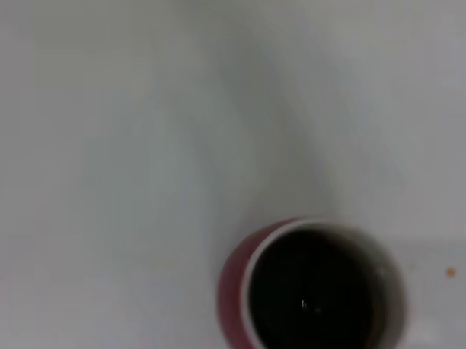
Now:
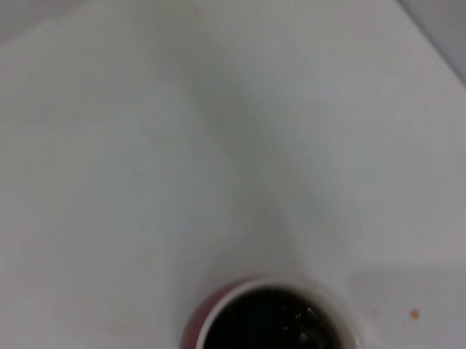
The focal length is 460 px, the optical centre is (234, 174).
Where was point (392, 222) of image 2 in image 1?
[435, 180]
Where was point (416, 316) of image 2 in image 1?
[452, 274]
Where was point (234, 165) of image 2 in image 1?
[277, 113]
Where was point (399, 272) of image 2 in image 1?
[439, 230]
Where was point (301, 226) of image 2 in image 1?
[342, 178]
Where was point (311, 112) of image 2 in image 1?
[359, 63]
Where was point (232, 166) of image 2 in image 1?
[275, 113]
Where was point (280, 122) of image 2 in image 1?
[326, 71]
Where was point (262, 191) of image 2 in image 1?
[304, 141]
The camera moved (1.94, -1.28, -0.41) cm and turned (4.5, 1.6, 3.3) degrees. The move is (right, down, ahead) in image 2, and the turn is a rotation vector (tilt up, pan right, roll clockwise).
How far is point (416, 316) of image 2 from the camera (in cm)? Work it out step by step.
Same point in image 1: (452, 274)
Lens distortion: small
Without the rotation = (452, 274) rotated by (-4.5, -1.6, -3.3) degrees = (447, 298)
Shift in x = 447 - 416 = 31 px
Pixels from centre = 447 - 234 = 213 px
Depth = (focal length * move right - pixels from centre * move ahead) / shift = (460 * 1.94 - 213 * (-0.41)) / 31 = (892.4 - (-87.33)) / 31 = 979.73 / 31 = 31.6 cm
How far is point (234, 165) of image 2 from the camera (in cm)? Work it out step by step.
Same point in image 1: (277, 113)
Lens distortion: small
Without the rotation = (277, 113) rotated by (-4.5, -1.6, -3.3) degrees = (261, 148)
Shift in x = 261 - 234 = 27 px
Pixels from centre = 261 - 234 = 27 px
Depth = (focal length * move right - pixels from centre * move ahead) / shift = (460 * 1.94 - 27 * (-0.41)) / 27 = (892.4 - (-11.07)) / 27 = 903.47 / 27 = 33.5 cm
